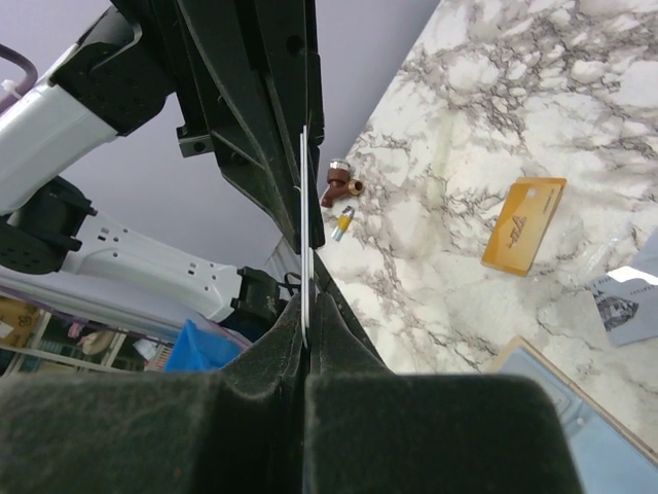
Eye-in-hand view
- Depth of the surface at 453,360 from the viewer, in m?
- 0.388 metres.
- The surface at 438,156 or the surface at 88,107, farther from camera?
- The surface at 438,156.
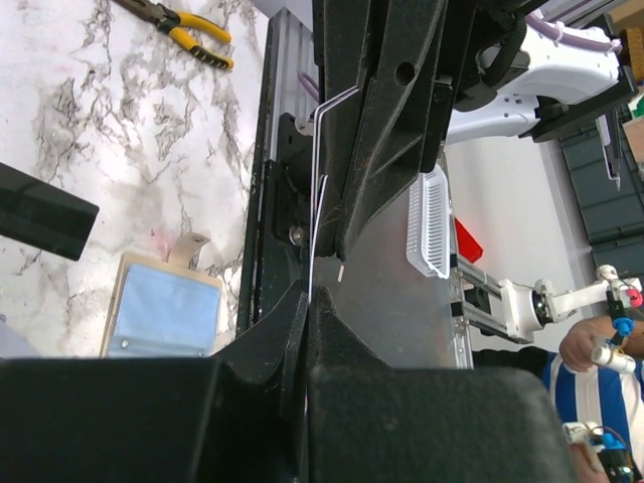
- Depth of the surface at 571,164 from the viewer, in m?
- 2.240 metres.
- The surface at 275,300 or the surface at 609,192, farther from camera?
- The surface at 609,192.
